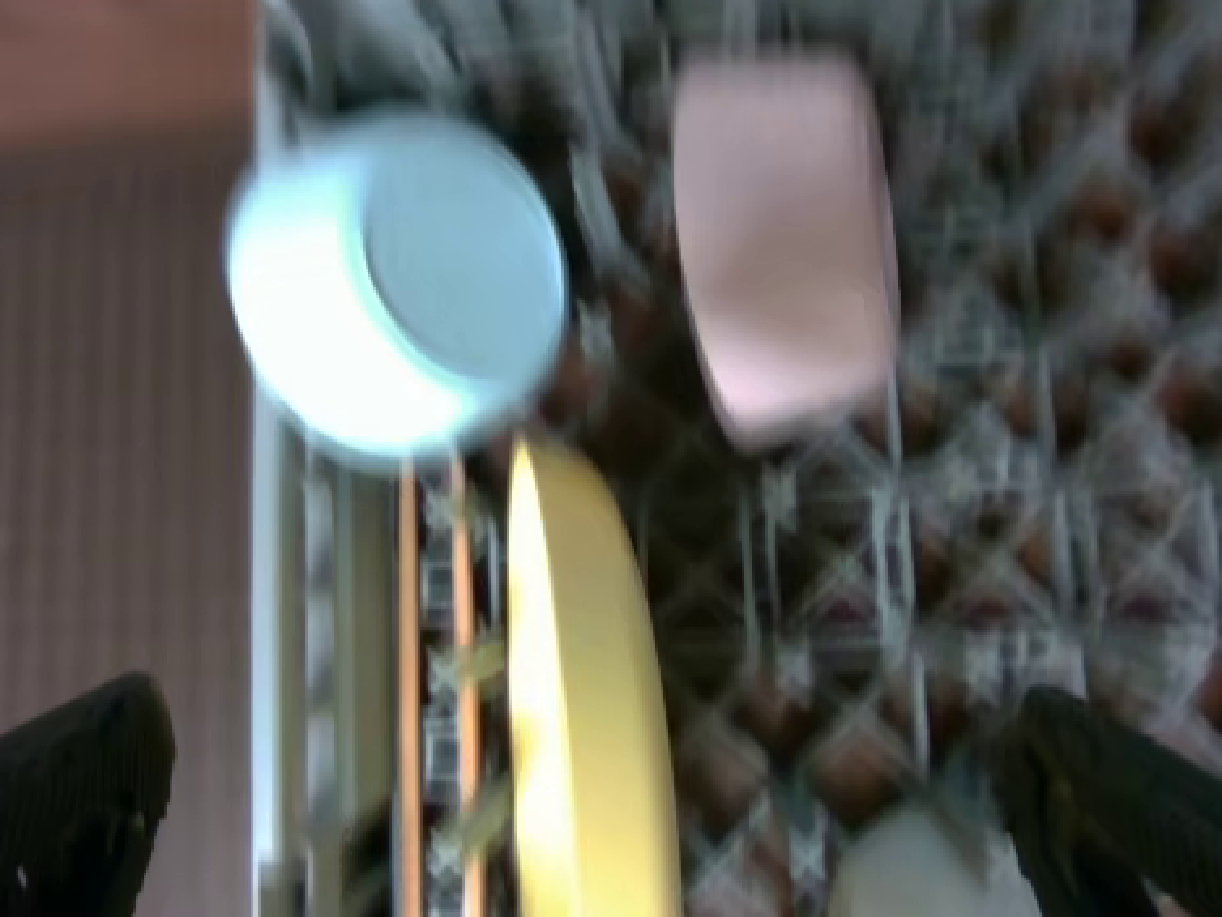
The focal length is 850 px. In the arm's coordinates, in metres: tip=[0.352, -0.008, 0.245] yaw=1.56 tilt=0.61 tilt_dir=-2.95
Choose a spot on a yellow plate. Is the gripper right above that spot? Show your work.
Yellow plate: at (583, 693)
Spot straight below the gripper: (632, 684)
Error right in the image ≈ -0.009 m
Error up in the image ≈ -0.001 m
Image right, in the arm's axes = (cos(yaw), sin(yaw)) = (cos(1.56), sin(1.56)) = (0.011, 1.000)
Image up, in the arm's axes = (-sin(yaw), cos(yaw)) = (-1.000, 0.011)
Move = error right · image right + error up · image up = -0.009 · (0.011, 1.000) + (-0.001) · (-1.000, 0.011) = (0.001, -0.009) m
Goal = tip + move = (0.352, -0.008) + (0.001, -0.009) = (0.353, -0.017) m
Length of the move = √(0.001² + (-0.009)²) = 0.009 m
Lined up (within 0.02 m)? 0.009 < 0.02, so yes
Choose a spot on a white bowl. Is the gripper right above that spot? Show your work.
White bowl: at (392, 233)
Spot straight below the gripper: (632, 684)
Error right in the image ≈ -0.077 m
Error up in the image ≈ 0.123 m
Image right, in the arm's axes = (cos(yaw), sin(yaw)) = (cos(1.56), sin(1.56)) = (0.011, 1.000)
Image up, in the arm's axes = (-sin(yaw), cos(yaw)) = (-1.000, 0.011)
Move = error right · image right + error up · image up = -0.077 · (0.011, 1.000) + 0.123 · (-1.000, 0.011) = (-0.124, -0.076) m
Goal = tip + move = (0.352, -0.008) + (-0.124, -0.076) = (0.228, -0.084) m
Length of the move = √((-0.124)² + (-0.076)²) = 0.145 m
Lined up (within 0.02 m)? 0.145 ≥ 0.02, so no
